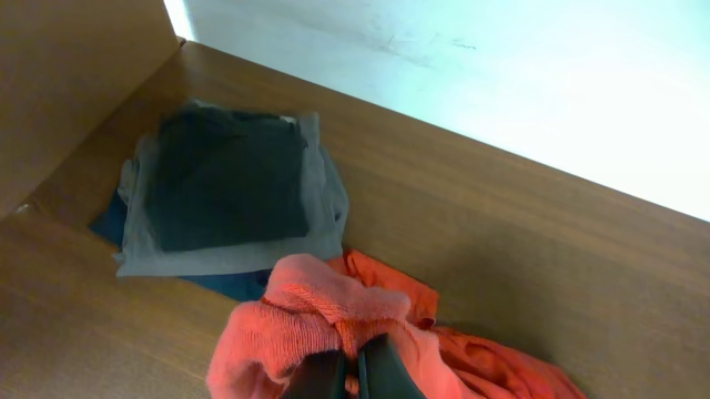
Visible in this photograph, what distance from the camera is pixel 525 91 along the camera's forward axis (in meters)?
0.552

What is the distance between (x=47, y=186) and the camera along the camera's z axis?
533mm

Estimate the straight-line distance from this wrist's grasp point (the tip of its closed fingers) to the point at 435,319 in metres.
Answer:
0.427

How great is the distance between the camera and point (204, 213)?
0.422 m

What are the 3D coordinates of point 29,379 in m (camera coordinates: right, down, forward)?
(-0.376, 0.206, 0.412)

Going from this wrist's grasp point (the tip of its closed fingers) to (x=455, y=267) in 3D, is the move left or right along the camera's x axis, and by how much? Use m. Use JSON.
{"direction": "right", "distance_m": 0.148}

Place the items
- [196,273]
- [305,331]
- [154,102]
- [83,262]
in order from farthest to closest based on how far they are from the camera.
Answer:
[154,102]
[83,262]
[196,273]
[305,331]

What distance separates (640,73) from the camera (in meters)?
0.471

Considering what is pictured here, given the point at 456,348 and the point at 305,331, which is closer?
the point at 305,331

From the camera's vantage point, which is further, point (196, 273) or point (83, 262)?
point (83, 262)

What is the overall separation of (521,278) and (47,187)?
72.2 centimetres

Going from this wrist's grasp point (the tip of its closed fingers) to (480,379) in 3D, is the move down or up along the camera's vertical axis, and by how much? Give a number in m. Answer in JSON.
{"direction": "down", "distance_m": 0.174}

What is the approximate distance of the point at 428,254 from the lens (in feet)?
1.777

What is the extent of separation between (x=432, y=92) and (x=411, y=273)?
31.1 cm

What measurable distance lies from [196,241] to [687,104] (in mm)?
657

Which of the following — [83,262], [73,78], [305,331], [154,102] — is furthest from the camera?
[154,102]

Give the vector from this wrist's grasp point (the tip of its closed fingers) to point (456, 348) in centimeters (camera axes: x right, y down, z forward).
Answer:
(12.5, 15.0, 34.9)

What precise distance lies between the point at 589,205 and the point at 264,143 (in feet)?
1.797

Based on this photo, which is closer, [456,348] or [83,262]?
[456,348]

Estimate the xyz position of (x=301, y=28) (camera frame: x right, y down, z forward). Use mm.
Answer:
(-93, -294, 611)

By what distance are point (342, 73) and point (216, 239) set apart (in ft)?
1.283

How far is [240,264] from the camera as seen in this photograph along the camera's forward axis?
43.9cm

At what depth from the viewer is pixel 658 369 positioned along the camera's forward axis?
1.593 ft

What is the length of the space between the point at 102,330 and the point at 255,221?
0.238 metres

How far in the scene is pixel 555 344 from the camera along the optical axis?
49.1 cm

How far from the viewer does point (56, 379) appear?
414mm

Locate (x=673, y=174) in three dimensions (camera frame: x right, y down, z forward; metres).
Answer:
(0.509, -0.042, 0.571)
